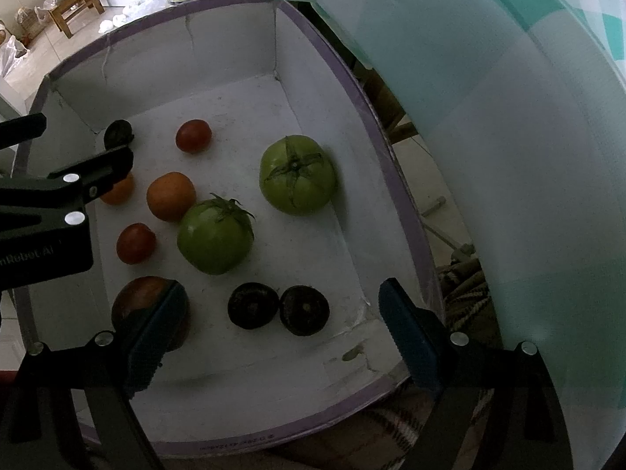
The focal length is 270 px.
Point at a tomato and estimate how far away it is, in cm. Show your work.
Location: (297, 174)
Edges: (271, 145), (320, 207)
Span in pixels = sqrt((320 - 271)^2 + (207 - 145)^2) = 79 px
Physical span ≈ 6.0 cm
Depth = focal length * physical span / span in pixels = 270 * 6.0 / 79 = 20.5 cm
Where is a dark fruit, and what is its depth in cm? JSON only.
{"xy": [304, 311], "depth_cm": 19.4}
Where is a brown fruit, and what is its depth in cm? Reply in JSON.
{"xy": [170, 194], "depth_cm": 21.1}
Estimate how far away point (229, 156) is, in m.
0.26
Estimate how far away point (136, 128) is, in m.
0.26
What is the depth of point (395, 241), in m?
0.15
